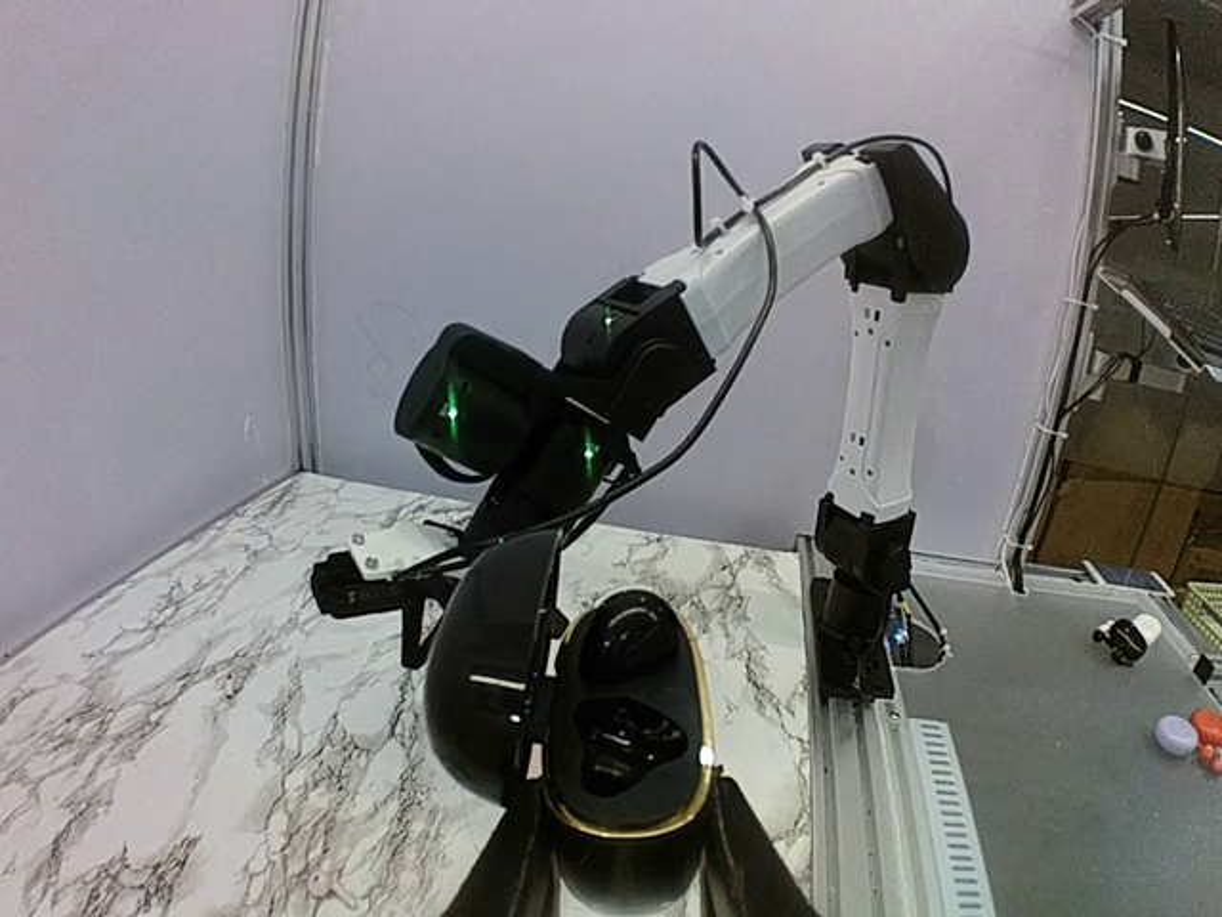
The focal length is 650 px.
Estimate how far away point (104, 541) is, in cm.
55.3
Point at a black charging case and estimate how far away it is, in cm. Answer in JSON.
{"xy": [625, 744], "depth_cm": 8.2}
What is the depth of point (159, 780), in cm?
34.1
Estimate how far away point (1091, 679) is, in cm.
52.5
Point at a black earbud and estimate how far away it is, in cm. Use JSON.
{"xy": [631, 640], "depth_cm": 9.4}
